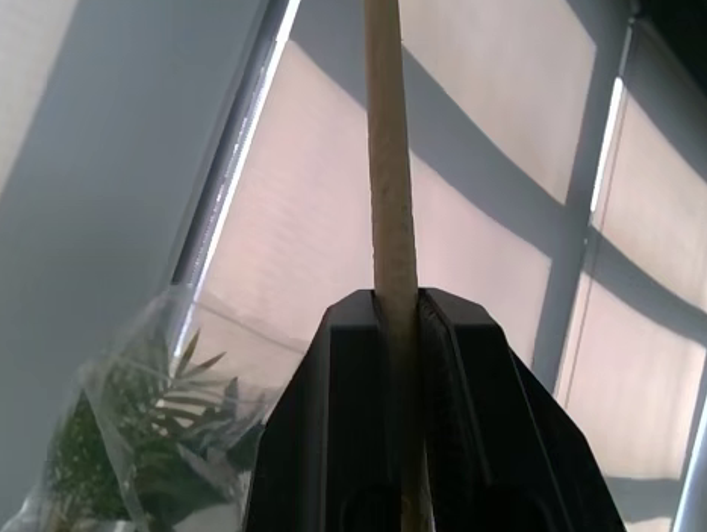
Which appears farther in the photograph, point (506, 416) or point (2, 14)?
point (2, 14)

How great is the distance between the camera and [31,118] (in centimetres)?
68.0

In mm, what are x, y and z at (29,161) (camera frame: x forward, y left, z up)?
(683, 377, 122)

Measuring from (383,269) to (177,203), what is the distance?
77.4cm

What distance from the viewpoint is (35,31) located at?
68.2cm

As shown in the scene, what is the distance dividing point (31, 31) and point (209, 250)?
1.189 ft

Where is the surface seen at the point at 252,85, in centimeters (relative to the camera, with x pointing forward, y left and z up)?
(91.3, 15.6, 27.7)

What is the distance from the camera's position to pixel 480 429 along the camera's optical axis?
0.07m

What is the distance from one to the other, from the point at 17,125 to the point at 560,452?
2.459 ft

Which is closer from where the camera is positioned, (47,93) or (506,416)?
(506,416)

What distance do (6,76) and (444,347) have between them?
742 mm

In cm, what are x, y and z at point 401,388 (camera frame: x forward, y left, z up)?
(8.8, -0.7, -1.8)

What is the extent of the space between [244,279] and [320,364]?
86.2 centimetres

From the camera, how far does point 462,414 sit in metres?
0.07

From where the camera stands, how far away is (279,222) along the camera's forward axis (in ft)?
3.14

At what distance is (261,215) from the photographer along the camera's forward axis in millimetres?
934

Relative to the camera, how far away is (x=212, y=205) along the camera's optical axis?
88.4cm

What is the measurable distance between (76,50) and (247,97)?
0.854 feet

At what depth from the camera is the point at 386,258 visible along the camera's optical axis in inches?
3.86

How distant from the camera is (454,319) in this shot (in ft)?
0.27
